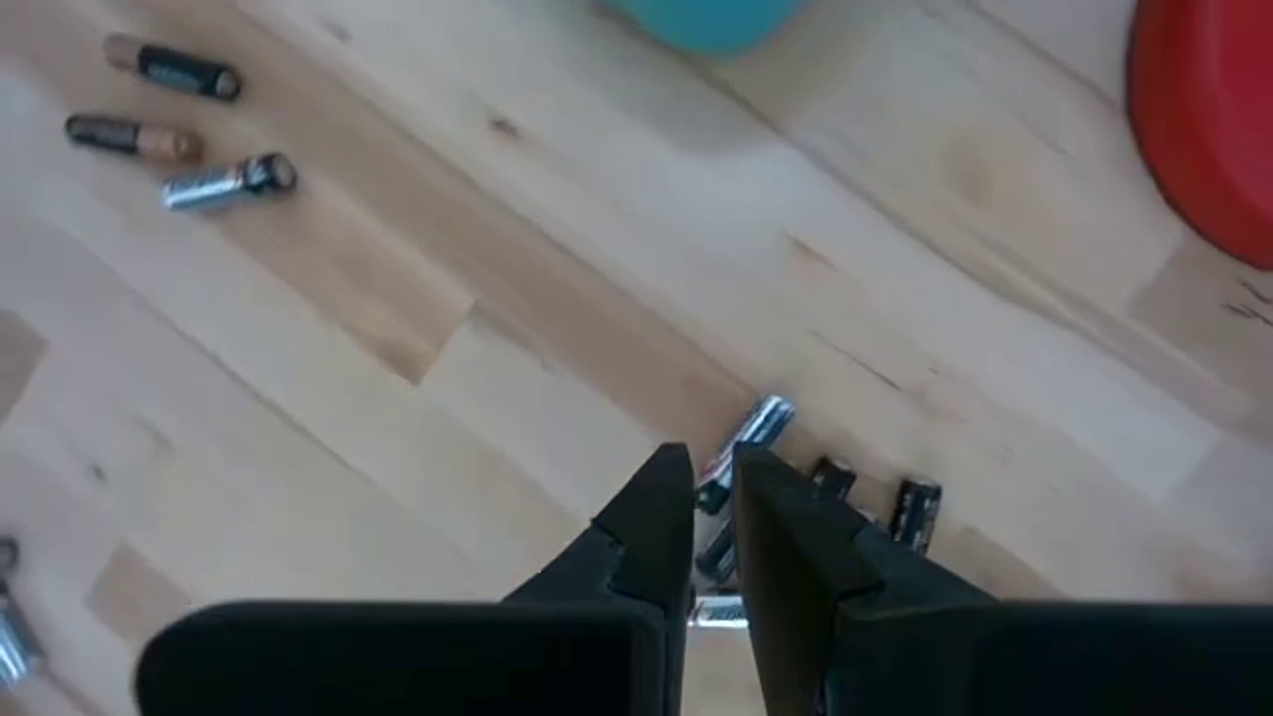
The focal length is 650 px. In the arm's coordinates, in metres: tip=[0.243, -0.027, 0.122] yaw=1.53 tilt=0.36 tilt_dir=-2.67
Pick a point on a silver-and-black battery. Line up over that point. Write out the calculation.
Silver-and-black battery: at (770, 414)
Spot straight below the gripper: (738, 399)
Gap right in the image ≈ 0.011 m
Gap up in the image ≈ -0.005 m
Image right, in the arm's axes = (cos(yaw), sin(yaw)) = (cos(1.53), sin(1.53)) = (0.041, 0.999)
Image up, in the arm's axes = (-sin(yaw), cos(yaw)) = (-0.999, 0.041)
Move = gap right * image right + gap up * image up = 0.011 * (0.041, 0.999) + (-0.005) * (-0.999, 0.041) = (0.005, 0.011) m
Goal = tip + move = (0.243, -0.027) + (0.005, 0.011) = (0.248, -0.016) m
Length of the move = sqrt(0.005^2 + 0.011^2) = 0.012 m
Lined up before moving (within 0.02 m)? 0.012 < 0.02, so yes
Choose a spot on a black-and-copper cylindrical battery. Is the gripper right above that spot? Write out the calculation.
Black-and-copper cylindrical battery: at (195, 76)
Spot straight below the gripper: (738, 399)
Gap right in the image ≈ -0.207 m
Gap up in the image ≈ 0.121 m
Image right, in the arm's axes = (cos(yaw), sin(yaw)) = (cos(1.53), sin(1.53)) = (0.041, 0.999)
Image up, in the arm's axes = (-sin(yaw), cos(yaw)) = (-0.999, 0.041)
Move = gap right * image right + gap up * image up = -0.207 * (0.041, 0.999) + 0.121 * (-0.999, 0.041) = (-0.129, -0.202) m
Goal = tip + move = (0.243, -0.027) + (-0.129, -0.202) = (0.114, -0.229) m
Length of the move = sqrt((-0.129)^2 + (-0.202)^2) = 0.240 m
Lined up (within 0.02 m)? 0.240 >= 0.02, so no
